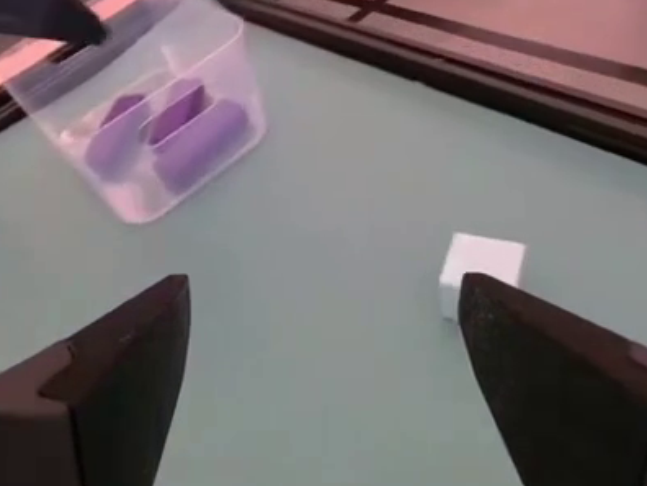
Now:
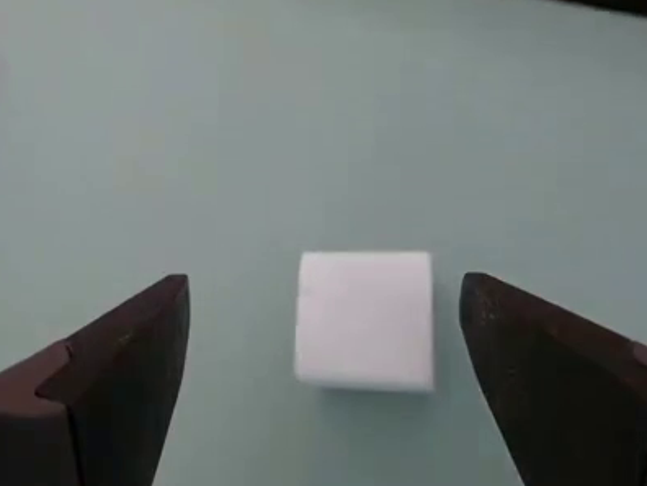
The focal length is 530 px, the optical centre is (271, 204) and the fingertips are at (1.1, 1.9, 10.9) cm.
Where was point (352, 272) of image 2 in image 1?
[480, 246]
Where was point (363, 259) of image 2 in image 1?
[488, 241]
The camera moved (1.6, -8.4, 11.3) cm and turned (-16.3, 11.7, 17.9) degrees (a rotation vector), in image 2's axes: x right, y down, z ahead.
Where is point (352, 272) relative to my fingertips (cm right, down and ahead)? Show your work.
Same point in image 1: (480, 246)
Lens distortion: small
Without the rotation = (480, 246) rotated by (16.3, -11.7, -17.9) degrees = (348, 49)
Parallax in y = 49 - 272 = -223 px
Pixels from centre = 49 - 204 = -155 px
Depth = (focal length * move down - pixels from centre * move ahead) / parallax = (530 * (-8.4) - (-155) * 11.3) / (-223) = (-4452 - (-1751.5)) / (-223) = -2700.5 / (-223) = 12.1 cm
Right of the camera = (x - centre x) * depth / focal length = (352 - 271) * 12.1 / 530 = 1.8 cm
Down from the camera = (y - centre y) * depth / focal length = (272 - 204) * 12.1 / 530 = 1.6 cm
Offset = (right, down, depth) - fingertips = (1.8, 1.6, 12.1) - (1.1, 1.9, 10.9) = (0.7, -0.3, 1.2) cm
Would closing now pinch that exact spot? maybe
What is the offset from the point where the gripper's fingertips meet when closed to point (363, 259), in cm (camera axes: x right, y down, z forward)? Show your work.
Same point in image 1: (488, 241)
Lens distortion: small
Without the rotation = (488, 241) rotated by (16.3, -11.7, -17.9) degrees = (354, 41)
Parallax in y = 41 - 259 = -218 px
Pixels from centre = 41 - 204 = -163 px
Depth = (focal length * move down - pixels from centre * move ahead) / parallax = (530 * (-8.4) - (-163) * 11.3) / (-218) = (-4452 - (-1841.9)) / (-218) = -2610.1 / (-218) = 12.0 cm
Right of the camera = (x - centre x) * depth / focal length = (363 - 271) * 12.0 / 530 = 2.1 cm
Down from the camera = (y - centre y) * depth / focal length = (259 - 204) * 12.0 / 530 = 1.2 cm
Offset = (right, down, depth) - fingertips = (2.1, 1.2, 12.0) - (1.1, 1.9, 10.9) = (1.0, -0.7, 1.1) cm
Would closing now pinch that exact spot? maybe
